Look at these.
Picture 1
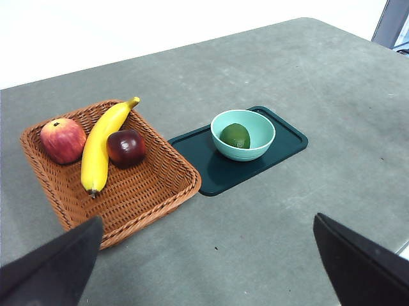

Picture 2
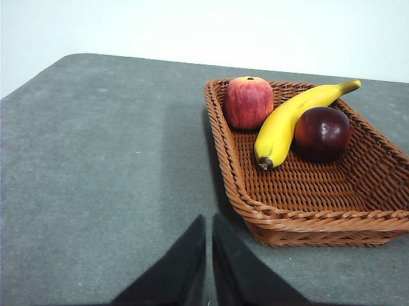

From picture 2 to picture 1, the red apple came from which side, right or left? right
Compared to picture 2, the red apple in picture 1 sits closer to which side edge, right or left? left
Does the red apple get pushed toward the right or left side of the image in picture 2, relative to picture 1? right
